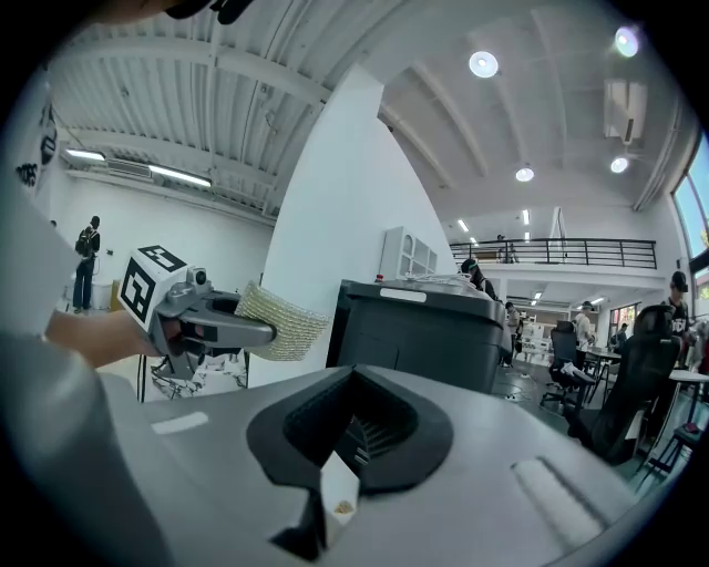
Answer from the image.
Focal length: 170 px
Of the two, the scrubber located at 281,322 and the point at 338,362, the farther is the point at 338,362.
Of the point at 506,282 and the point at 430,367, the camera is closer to the point at 430,367.
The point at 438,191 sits 5.15m from the camera.
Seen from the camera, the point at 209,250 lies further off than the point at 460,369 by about 2.33m.
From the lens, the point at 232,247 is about 2.93m away.
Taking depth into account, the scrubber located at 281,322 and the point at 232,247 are 3.75m apart.
